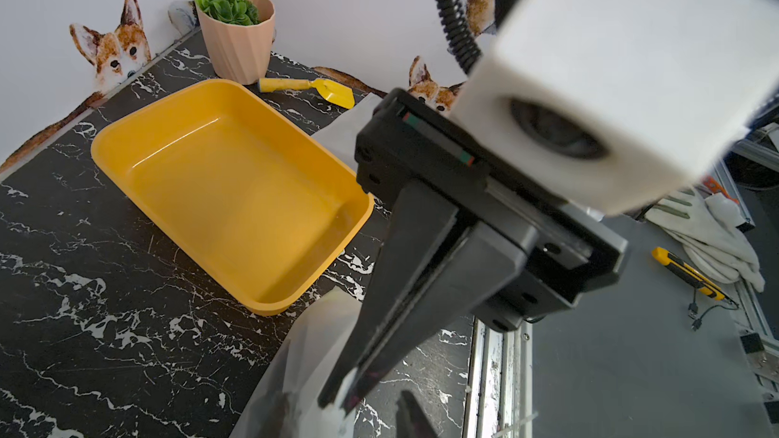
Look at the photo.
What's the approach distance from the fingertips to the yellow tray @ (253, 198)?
Still 0.408 metres.
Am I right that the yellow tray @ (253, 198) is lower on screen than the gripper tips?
No.
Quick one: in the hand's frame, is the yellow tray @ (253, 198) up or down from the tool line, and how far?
Go 0.102 metres down.
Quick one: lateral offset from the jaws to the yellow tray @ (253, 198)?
Probably 0.152 metres left.
